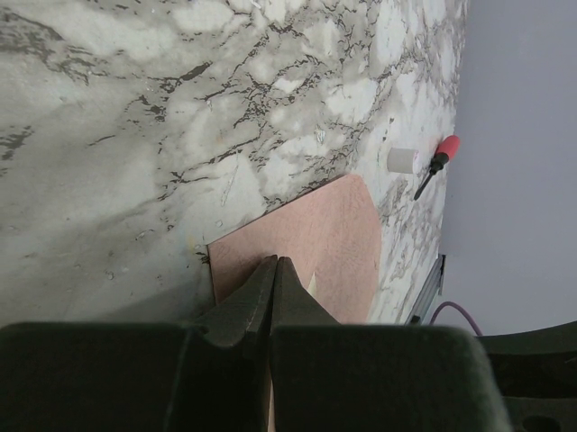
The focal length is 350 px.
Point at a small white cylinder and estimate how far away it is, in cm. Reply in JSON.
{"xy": [401, 159], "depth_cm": 28.1}
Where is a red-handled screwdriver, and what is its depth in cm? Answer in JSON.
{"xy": [447, 148], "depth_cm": 47.0}
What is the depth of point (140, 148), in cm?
9.2
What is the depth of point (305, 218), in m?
0.175
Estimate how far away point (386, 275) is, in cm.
34.6
